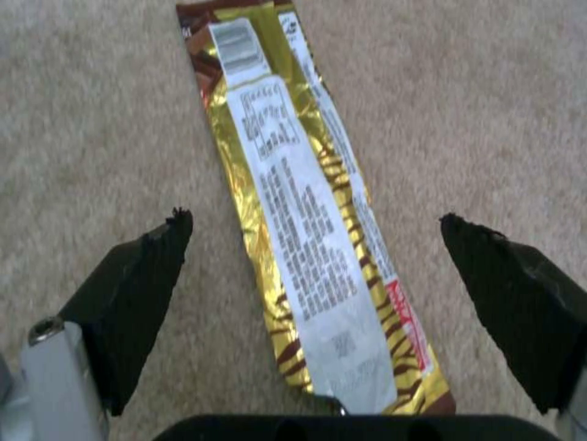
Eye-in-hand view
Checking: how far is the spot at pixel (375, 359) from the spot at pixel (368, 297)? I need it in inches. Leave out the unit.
0.8

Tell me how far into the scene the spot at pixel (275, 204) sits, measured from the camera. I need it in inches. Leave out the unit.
5.5

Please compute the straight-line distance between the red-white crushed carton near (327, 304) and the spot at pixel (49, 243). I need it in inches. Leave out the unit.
not in frame

